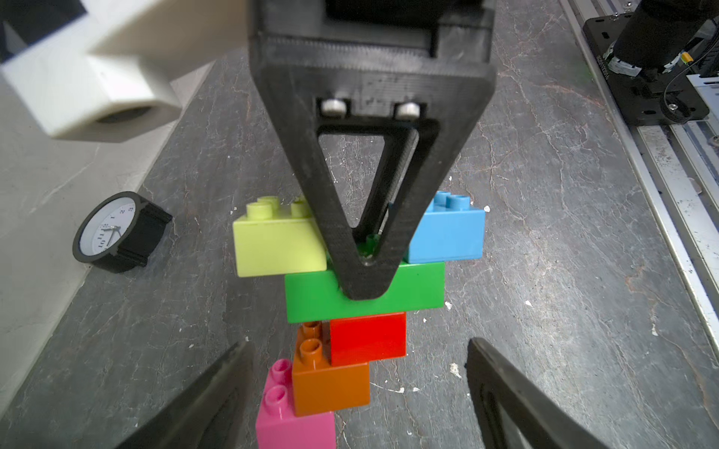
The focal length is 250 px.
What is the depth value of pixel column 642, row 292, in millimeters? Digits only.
222
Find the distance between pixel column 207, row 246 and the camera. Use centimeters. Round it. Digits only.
34
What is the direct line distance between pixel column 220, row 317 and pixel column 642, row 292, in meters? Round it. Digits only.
0.42
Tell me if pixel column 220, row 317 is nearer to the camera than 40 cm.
Yes.
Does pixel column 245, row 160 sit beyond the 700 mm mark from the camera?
No.
